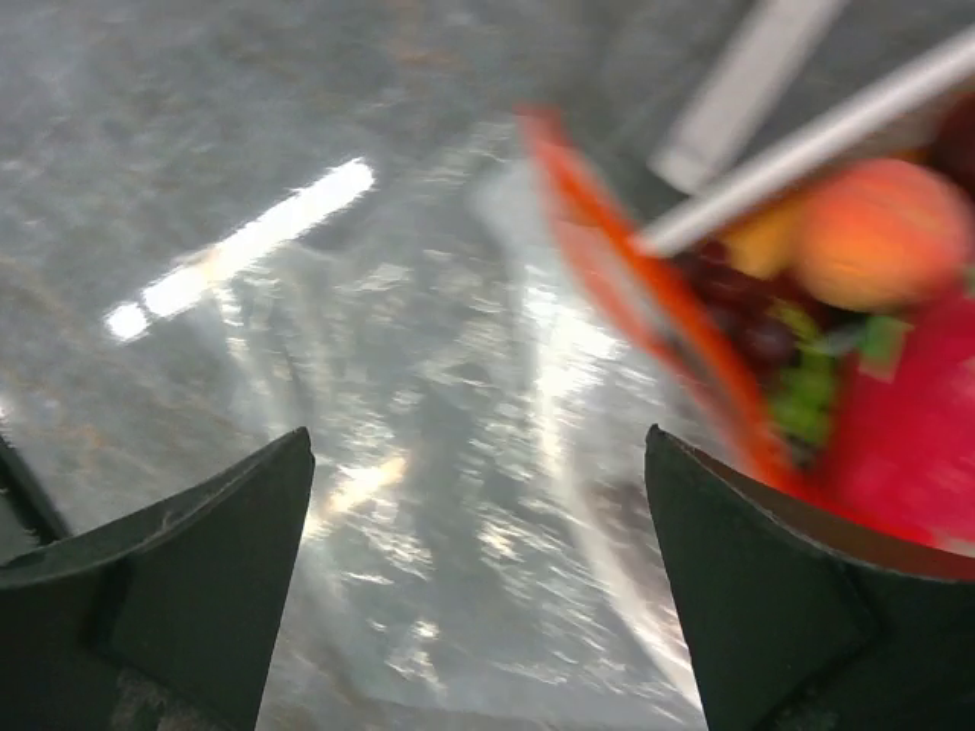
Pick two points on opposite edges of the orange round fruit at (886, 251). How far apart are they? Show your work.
True size ≈ 6.1 cm
Edges: (847, 172), (911, 300)
Size in pixels = √((911 - 847)² + (300 - 172)²) = 143 px
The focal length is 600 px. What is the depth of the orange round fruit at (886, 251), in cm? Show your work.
Distance = focal length × true size / size in pixels = 600 × 6.1 / 143 = 25.6 cm
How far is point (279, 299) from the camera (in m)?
0.325
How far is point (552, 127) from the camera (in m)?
0.321
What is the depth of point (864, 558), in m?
0.074
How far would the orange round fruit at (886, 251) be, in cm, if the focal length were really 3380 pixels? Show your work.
Distance = focal length × true size / size in pixels = 3380 × 6.1 / 143 = 144.2 cm
